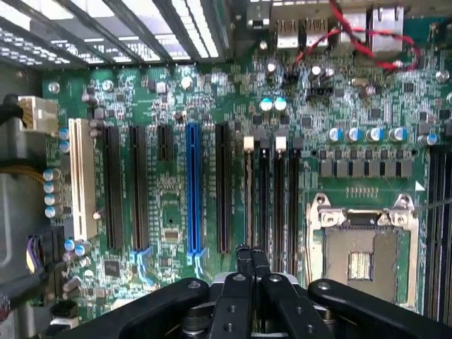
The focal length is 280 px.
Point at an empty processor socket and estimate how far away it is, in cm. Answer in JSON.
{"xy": [361, 258], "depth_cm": 19.3}
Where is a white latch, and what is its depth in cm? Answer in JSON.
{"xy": [248, 143], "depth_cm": 17.7}
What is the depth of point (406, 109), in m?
0.18
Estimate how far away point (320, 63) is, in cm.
18.7
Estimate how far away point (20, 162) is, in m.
0.19
